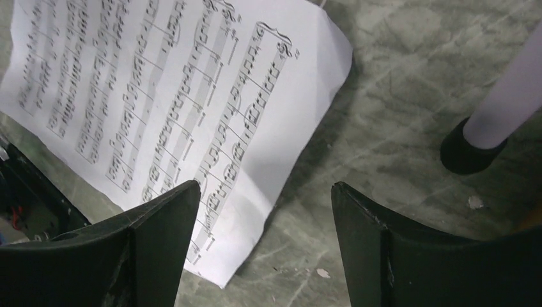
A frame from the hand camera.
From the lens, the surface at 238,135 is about 179 millimetres away.
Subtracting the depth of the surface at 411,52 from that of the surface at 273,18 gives 20 millimetres.
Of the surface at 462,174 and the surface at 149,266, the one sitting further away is the surface at 462,174.
